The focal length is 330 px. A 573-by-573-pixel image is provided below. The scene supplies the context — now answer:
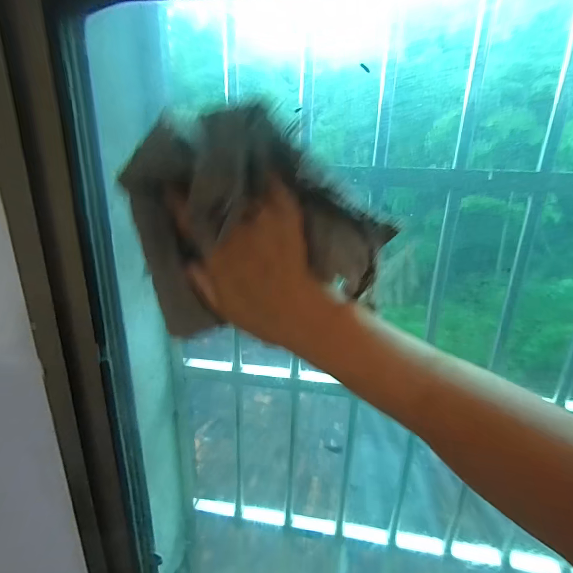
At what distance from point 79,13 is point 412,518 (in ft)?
2.886

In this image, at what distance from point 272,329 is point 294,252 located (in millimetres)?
60

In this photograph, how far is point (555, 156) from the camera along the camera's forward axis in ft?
1.360

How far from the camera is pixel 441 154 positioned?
436 millimetres

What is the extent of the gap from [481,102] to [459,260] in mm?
205

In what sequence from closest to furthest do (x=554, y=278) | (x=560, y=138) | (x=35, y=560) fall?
(x=560, y=138)
(x=554, y=278)
(x=35, y=560)

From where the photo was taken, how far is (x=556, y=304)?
0.470 m

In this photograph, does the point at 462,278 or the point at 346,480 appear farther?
the point at 346,480

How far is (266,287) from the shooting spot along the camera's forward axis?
244mm

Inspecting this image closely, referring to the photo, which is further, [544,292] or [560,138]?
[544,292]

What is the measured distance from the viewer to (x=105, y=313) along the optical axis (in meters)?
0.337

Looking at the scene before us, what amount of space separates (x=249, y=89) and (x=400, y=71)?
0.653 ft

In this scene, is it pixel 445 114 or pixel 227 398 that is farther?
pixel 227 398

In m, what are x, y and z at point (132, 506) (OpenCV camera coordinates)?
(-0.189, 0.270, 0.406)

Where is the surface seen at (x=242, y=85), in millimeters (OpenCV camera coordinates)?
(-62, -279, 458)

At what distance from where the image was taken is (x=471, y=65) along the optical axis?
1.312 ft

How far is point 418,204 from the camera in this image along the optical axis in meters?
0.463

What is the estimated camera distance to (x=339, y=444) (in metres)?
0.591

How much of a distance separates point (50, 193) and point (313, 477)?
0.613 metres

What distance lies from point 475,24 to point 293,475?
74.1cm

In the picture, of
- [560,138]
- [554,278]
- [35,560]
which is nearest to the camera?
[560,138]

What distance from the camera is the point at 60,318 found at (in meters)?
0.319

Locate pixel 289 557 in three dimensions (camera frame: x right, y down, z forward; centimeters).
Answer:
(1.1, 92.1, 112.2)
